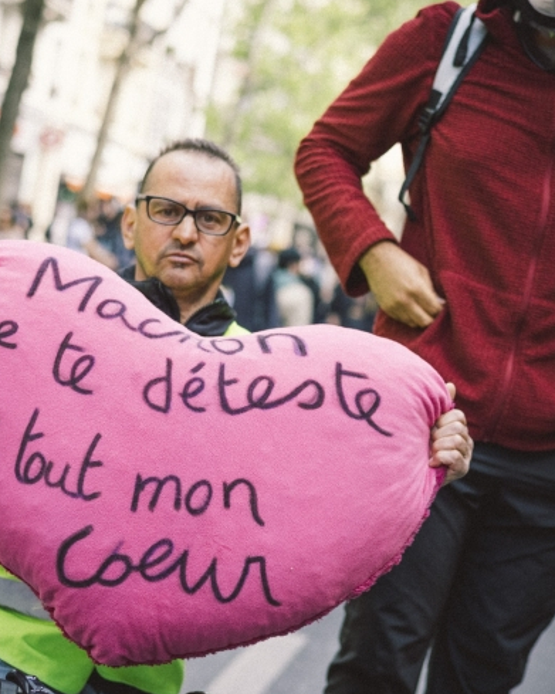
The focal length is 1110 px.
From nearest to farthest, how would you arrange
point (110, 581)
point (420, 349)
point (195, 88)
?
1. point (110, 581)
2. point (420, 349)
3. point (195, 88)

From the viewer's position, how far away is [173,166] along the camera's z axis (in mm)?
2391

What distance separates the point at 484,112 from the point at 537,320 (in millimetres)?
443

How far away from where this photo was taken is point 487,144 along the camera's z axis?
2.29 m

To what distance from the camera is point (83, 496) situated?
168 centimetres

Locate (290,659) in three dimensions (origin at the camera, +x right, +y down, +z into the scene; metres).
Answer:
(0.05, 1.33, 4.70)

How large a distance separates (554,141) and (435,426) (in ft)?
2.45

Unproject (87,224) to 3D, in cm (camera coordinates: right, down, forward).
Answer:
(-264, -169, 1546)

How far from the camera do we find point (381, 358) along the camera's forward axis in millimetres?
1791

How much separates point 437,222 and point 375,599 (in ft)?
2.61

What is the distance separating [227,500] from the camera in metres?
1.69

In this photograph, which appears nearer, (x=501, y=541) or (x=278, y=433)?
(x=278, y=433)

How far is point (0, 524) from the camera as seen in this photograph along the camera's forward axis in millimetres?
1693

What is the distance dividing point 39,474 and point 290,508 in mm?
387

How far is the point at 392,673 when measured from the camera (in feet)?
7.53

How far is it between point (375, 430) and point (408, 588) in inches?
25.6

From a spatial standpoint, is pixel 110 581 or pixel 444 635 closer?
pixel 110 581

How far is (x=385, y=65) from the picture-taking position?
2.43 meters

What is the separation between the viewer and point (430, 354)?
2303mm

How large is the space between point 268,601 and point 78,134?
1344 inches

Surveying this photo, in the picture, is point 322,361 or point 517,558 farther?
point 517,558

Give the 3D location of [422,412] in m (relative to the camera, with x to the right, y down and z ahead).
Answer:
(0.23, 0.11, 1.80)

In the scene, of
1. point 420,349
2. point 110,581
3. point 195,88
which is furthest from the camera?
point 195,88
